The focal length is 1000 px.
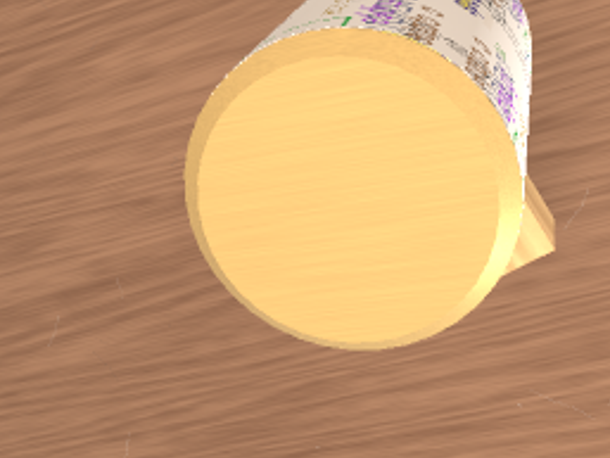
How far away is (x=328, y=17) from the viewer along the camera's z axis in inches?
7.55

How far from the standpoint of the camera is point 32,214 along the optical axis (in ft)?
1.15

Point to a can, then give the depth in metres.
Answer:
(371, 150), 0.185 metres

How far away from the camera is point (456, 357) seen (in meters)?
0.34

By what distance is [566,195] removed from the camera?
1.008 ft

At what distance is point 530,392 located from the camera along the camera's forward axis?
33.6 centimetres
